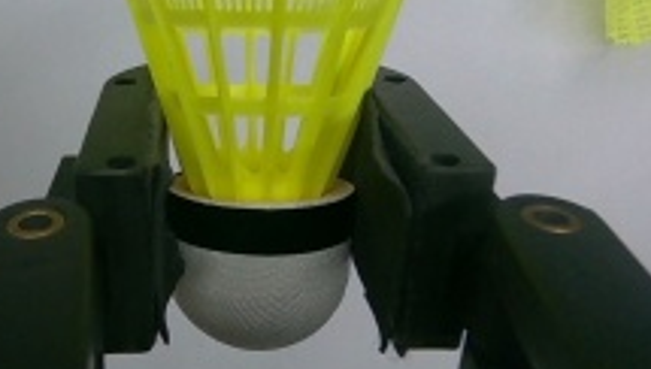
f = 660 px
What distance separates the point at x=567, y=146 from the camera? I need it in millimeters. Number only.
Answer: 269
In this picture, how far from the camera is the point at x=646, y=152? I need it in millimeters. Number only.
Answer: 277
Guess how far the point at x=510, y=40 is from the lens. I need it in millimeters. Number only.
Answer: 268
How far is the point at x=543, y=31 from me, looking through this camera? I need it in millimeters. Number only.
Answer: 272
I need to know which of the point at x=68, y=62 and the point at x=479, y=55 is farther from the camera.
Answer: point at x=479, y=55
is the camera less than 100 mm away from the point at x=370, y=361
Answer: No
